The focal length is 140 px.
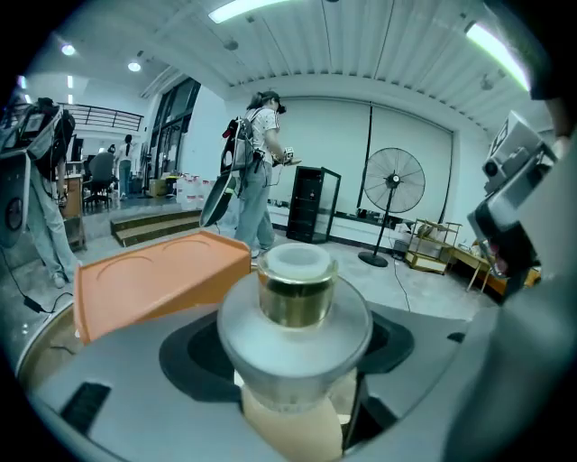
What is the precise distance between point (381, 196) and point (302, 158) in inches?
58.97

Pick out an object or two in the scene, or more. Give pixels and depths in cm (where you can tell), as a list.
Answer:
- jar (293,308)
- standing fan (393,180): 135.9 cm

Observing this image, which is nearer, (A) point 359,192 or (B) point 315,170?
(B) point 315,170

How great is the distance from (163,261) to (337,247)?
2051 mm

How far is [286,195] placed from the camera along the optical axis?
250.2 centimetres

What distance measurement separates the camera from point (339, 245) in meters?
2.069

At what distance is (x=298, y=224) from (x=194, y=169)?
2.969m

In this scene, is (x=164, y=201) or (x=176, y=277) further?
(x=164, y=201)

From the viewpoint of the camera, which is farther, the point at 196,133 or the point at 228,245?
the point at 196,133

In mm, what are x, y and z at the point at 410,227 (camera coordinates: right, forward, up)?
(2150, 1959, 71)

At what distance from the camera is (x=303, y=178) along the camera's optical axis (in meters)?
1.969

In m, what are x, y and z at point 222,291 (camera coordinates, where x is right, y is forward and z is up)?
(-0.090, 0.163, -0.079)

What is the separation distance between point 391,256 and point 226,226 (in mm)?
2757

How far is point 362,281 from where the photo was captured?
1.162m

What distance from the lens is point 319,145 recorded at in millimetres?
2151

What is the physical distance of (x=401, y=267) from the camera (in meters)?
1.542

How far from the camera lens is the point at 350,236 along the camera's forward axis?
7.007 ft

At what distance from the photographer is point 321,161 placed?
220.7 cm
